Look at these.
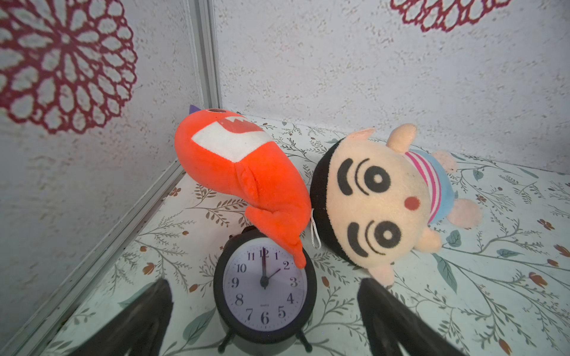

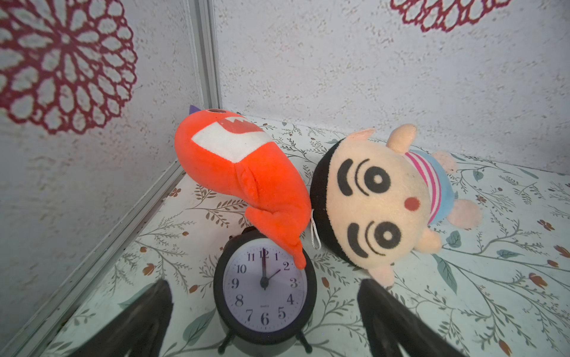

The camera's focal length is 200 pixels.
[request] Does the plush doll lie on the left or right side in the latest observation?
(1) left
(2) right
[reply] (2)
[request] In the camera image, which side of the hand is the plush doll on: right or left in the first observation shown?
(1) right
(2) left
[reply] (1)
